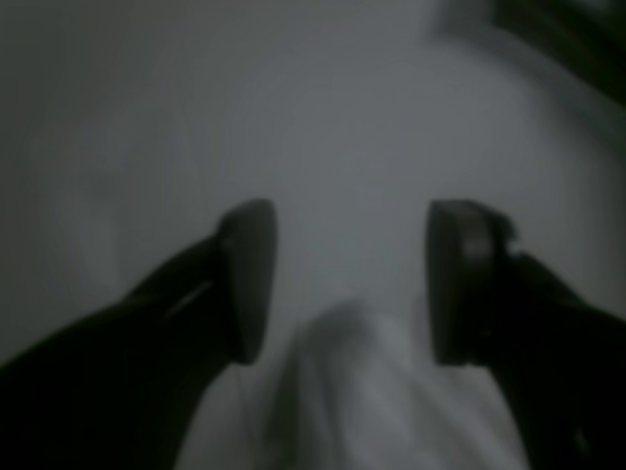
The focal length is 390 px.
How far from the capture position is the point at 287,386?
16.0 centimetres

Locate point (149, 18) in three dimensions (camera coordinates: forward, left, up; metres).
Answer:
(0.198, 0.077, 0.104)

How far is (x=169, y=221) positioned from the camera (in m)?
0.188

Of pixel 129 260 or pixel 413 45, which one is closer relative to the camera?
pixel 413 45

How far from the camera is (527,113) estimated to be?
0.124 meters

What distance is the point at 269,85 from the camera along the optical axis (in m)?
0.168

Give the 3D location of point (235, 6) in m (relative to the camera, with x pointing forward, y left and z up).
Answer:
(0.177, 0.033, 0.100)

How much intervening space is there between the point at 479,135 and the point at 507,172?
0.054 feet

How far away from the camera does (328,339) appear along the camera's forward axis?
0.153 metres

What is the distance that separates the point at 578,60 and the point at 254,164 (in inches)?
4.97

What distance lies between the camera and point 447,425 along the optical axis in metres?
0.133

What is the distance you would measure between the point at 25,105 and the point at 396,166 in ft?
0.703

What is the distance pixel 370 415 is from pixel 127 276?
0.436ft

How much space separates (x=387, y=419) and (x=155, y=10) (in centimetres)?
21.2

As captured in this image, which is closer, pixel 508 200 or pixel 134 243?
pixel 508 200

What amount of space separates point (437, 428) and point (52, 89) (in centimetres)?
25.2

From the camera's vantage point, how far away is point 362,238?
0.489ft

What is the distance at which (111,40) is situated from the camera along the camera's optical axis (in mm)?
208

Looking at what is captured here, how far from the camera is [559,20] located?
120 millimetres

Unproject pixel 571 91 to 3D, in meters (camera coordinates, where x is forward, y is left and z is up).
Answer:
(0.119, -0.086, 0.048)
